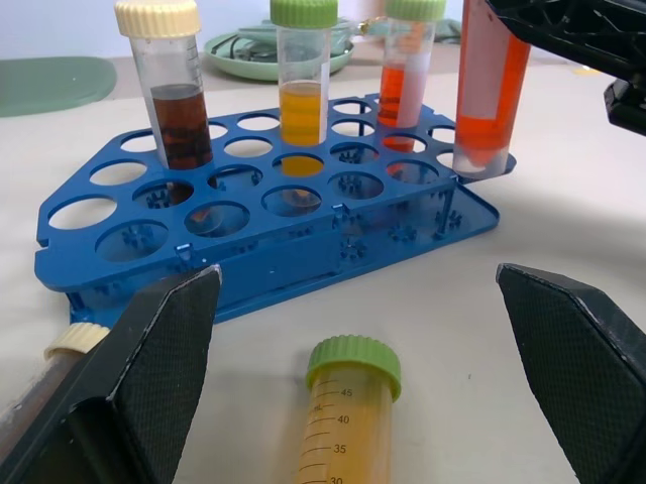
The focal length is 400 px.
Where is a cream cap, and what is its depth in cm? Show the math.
Position in the image: (142, 19)
Endpoints: (117, 19), (199, 19)
Size in pixels = 199 - 117 = 82 px
Real size ~ 3.4 cm
Depth = focal length * real size / size in pixels = 400 * 3.4 / 82 = 16.6 cm
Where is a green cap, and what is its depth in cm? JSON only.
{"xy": [361, 350], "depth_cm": 14.2}
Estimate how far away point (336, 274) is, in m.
0.20
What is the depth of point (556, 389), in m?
0.08
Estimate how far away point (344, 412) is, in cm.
12.9
